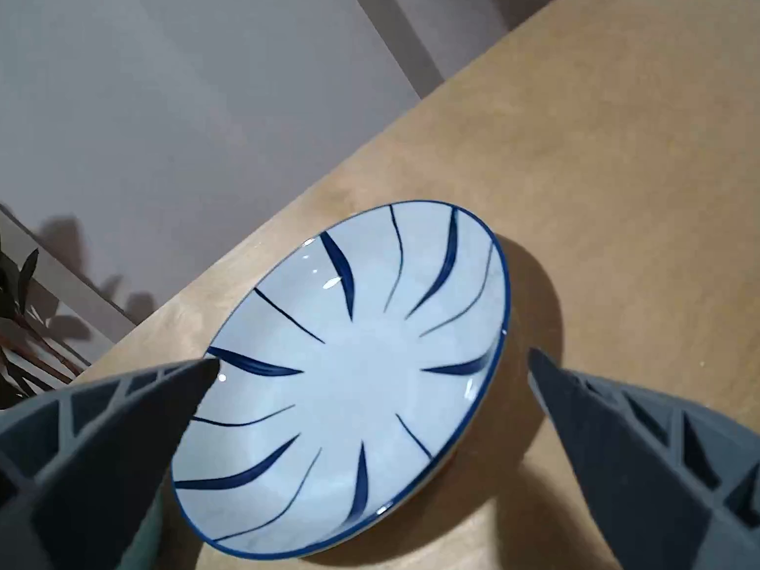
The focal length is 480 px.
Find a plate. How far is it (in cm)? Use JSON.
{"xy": [345, 385], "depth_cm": 25.7}
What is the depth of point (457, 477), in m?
0.188
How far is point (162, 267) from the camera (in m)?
1.691
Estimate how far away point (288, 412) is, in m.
0.265
